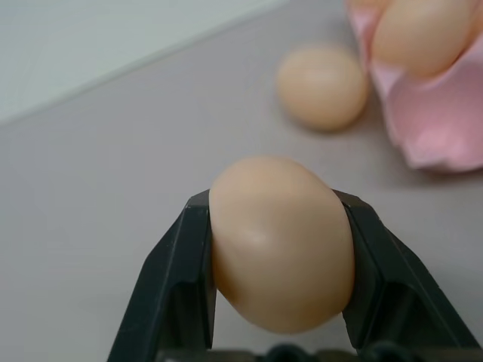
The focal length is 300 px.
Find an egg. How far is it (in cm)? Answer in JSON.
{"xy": [282, 263], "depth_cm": 6.6}
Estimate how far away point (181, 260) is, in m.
0.064
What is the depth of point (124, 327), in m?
0.057
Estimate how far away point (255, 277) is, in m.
0.067
